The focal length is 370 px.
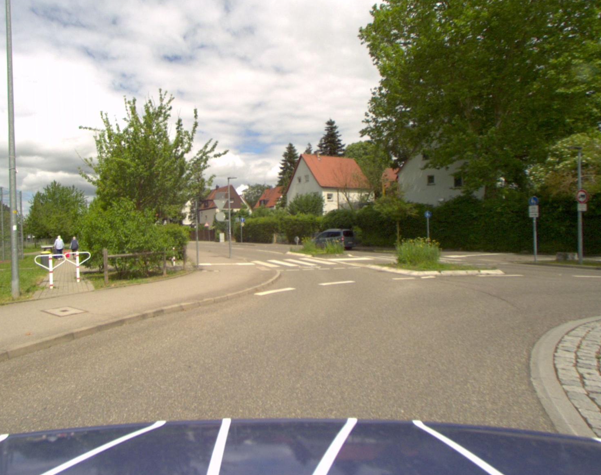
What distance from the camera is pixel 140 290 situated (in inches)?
377

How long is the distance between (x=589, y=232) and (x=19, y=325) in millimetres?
25842

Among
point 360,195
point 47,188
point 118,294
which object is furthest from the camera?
point 47,188

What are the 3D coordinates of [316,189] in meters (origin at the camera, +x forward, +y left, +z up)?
(49.98, -1.47, 6.33)

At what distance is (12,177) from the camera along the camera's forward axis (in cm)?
698

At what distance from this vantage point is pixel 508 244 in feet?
84.3

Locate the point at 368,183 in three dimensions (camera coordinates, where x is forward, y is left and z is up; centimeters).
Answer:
(4650, -742, 639)

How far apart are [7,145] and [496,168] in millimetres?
27716

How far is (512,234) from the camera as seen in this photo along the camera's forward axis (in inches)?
1003

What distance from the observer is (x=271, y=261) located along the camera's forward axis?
21739 millimetres

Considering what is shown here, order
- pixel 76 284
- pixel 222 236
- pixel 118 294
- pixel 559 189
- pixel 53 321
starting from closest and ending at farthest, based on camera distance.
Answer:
pixel 53 321, pixel 118 294, pixel 76 284, pixel 559 189, pixel 222 236

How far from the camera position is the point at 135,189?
508 inches

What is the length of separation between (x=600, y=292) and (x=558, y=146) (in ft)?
49.4

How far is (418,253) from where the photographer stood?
1662 cm

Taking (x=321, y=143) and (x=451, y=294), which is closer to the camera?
(x=451, y=294)

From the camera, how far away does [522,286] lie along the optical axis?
40.3 ft

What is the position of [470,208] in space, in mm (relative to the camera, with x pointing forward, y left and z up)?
(27041, -10592, 1912)

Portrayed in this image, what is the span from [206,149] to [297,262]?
859cm

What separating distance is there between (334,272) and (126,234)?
861 cm

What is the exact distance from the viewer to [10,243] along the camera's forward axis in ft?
22.7

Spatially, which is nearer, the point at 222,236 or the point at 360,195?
the point at 360,195

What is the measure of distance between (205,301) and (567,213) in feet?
73.8

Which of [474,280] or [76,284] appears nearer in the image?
[76,284]
